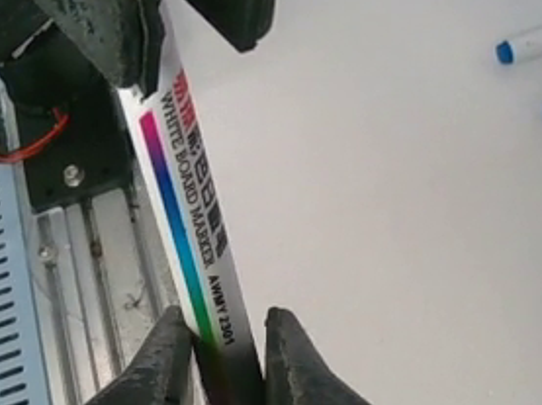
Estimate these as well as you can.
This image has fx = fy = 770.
Give the 3D distance separating the spot at pixel <155, 362> and the printed barrel @ <192, 204>. (in millimeters) Return JSON.
Answer:
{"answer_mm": 25}
How do the spot at pixel <90, 175> and the printed barrel @ <192, 204> compare, which is closer to the camera? Return JSON.
Answer:
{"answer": "printed barrel @ <192, 204>"}
How far does the camera sit from the spot at pixel <462, 210>, in millimeters? Return JSON.
Answer:
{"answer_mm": 447}
Which is nearer to us in this shot, the spot at pixel <531, 143> or the spot at pixel <155, 362>? Return JSON.
Answer:
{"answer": "spot at pixel <155, 362>"}
